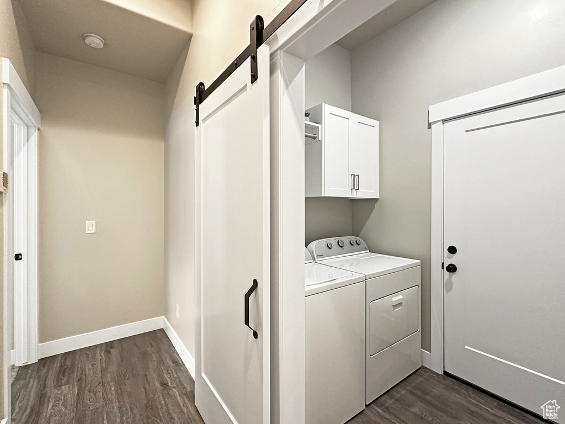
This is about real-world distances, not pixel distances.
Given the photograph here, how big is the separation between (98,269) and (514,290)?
3397 millimetres

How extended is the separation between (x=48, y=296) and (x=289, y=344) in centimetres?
243

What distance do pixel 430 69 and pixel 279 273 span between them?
7.03 feet

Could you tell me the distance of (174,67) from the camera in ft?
8.51

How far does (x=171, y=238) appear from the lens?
2.69 m

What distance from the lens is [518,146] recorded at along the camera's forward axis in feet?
5.83

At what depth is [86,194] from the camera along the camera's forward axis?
2.58m

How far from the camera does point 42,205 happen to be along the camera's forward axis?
238 centimetres

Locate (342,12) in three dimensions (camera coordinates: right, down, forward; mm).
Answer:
(192, -640, 884)

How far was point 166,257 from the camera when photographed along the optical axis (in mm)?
2932

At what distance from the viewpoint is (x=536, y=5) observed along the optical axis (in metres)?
1.70

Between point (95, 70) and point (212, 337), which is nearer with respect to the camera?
point (212, 337)

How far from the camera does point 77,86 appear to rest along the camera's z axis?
251cm

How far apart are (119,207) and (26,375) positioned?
148 cm

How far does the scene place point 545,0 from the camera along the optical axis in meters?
1.66

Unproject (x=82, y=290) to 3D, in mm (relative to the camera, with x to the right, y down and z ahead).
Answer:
(-1862, 732, 2564)

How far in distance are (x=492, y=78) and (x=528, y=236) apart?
108 cm

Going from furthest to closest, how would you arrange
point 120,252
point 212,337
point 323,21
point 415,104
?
point 120,252 → point 415,104 → point 212,337 → point 323,21

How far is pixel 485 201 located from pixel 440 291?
0.76 metres

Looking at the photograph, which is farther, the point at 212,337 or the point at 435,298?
the point at 435,298

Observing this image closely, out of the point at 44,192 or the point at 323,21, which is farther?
the point at 44,192

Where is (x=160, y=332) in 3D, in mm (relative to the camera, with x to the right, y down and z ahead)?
(-1267, 1250, 2869)

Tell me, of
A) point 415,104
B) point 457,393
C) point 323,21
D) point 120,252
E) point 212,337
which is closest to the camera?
point 323,21
